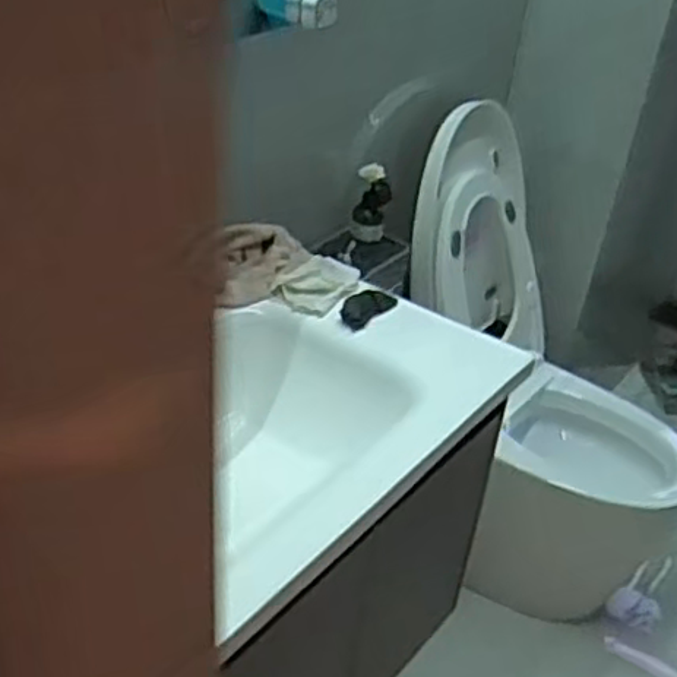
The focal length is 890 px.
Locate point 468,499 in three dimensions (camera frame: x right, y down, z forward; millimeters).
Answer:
(183, 231, 1254)

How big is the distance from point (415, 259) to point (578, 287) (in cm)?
53.0

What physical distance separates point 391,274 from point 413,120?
0.255m

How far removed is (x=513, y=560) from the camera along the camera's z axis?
1844 millimetres

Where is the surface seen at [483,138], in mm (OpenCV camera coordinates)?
(266, -365, 1725)

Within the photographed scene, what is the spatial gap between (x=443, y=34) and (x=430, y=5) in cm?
6.4

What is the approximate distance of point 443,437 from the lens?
1022 mm

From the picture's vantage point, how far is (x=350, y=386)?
1.159 meters

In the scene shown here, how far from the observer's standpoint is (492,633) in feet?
5.977

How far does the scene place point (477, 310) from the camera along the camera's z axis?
1911 mm

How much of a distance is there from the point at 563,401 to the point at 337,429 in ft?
2.758

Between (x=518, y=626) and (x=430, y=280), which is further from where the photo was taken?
(x=518, y=626)

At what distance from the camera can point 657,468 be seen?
174.1cm

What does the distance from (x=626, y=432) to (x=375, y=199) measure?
2.412ft

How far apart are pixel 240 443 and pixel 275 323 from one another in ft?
0.554

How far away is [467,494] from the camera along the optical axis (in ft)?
4.104

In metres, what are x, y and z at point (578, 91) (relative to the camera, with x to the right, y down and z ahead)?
(0.467, -0.476, 1.837)

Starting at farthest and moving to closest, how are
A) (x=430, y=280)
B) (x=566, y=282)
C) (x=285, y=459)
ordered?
(x=566, y=282), (x=430, y=280), (x=285, y=459)

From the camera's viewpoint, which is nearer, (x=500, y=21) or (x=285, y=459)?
(x=285, y=459)

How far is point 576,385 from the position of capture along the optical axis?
73.20 inches

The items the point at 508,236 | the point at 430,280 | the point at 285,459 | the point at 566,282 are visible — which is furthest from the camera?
the point at 566,282

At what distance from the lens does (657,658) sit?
192.4cm
